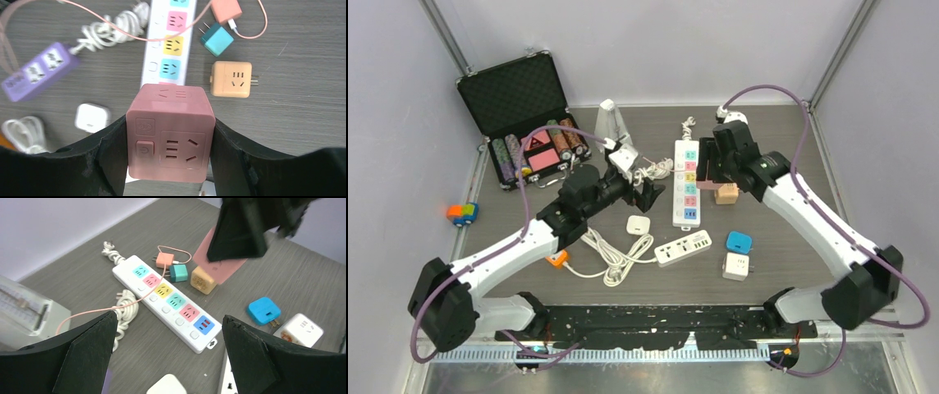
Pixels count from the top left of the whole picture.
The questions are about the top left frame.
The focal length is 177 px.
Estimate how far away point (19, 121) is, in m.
0.354
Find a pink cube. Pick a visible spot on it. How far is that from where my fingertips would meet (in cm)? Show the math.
Where the fingertips would meet: pixel (170, 118), depth ≈ 14.9 cm
Pink cube: pixel (163, 119), depth ≈ 11.1 cm
Ahead = object depth - fingertip depth = 11.1 - 14.9 = -3.8 cm
Right of the fingertips ≈ -0.4 cm
Down from the fingertips ≈ -0.4 cm
Straight-line distance = √(ahead² + right² + down²) = √((-3.8)² + (-0.4)² + (-0.4)²) = 3.8 cm
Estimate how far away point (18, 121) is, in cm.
35.3
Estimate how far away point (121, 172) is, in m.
0.111
